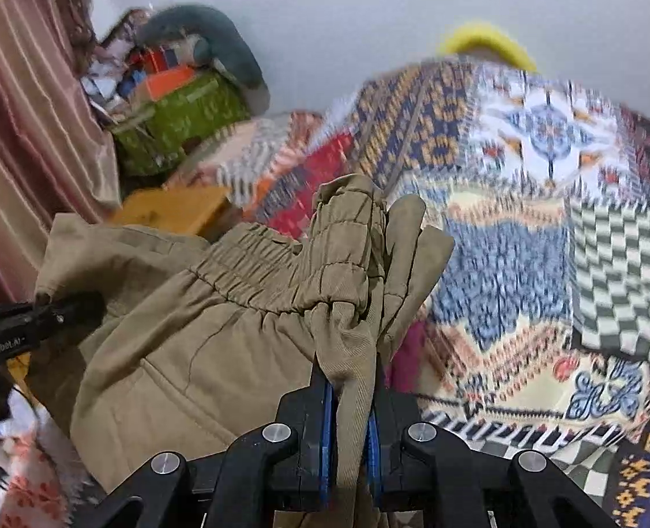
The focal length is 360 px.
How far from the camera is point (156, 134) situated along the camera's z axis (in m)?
1.228

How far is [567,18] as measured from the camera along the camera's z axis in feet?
2.383

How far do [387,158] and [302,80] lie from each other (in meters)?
1.164

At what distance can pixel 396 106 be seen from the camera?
42.8 centimetres

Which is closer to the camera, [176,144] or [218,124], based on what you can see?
[176,144]

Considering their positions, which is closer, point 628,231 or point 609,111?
point 628,231

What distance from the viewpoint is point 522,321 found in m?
0.195

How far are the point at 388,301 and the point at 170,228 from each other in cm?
56.3

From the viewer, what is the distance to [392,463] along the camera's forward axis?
7.1cm

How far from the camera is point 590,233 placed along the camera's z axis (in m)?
0.252

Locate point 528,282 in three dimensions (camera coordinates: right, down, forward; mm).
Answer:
(135, 11, 210)

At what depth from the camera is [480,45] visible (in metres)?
0.946

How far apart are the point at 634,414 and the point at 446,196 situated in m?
0.255

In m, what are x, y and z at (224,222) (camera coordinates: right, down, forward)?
(-0.190, -0.080, 0.654)

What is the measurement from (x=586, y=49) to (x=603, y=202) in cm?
99.3

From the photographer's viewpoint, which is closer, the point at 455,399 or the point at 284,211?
the point at 455,399

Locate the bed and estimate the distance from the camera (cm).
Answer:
(612, 240), 23.8 cm

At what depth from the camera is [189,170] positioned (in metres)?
0.844
